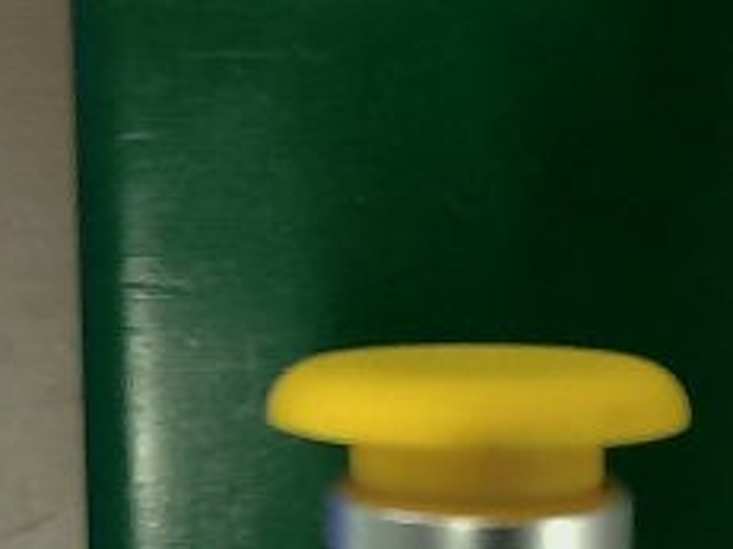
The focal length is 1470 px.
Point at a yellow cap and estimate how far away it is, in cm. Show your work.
Pixel: (455, 426)
Endpoints: (277, 428), (683, 428)
Span in pixels = 683 − 277 = 406 px
Actual span ≈ 4.2 cm
Distance = focal length × actual span / span in pixels = 1470 × 4.2 / 406 = 15.2 cm
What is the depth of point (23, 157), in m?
0.352
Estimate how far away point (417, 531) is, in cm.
13.5
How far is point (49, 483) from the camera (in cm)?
36.2
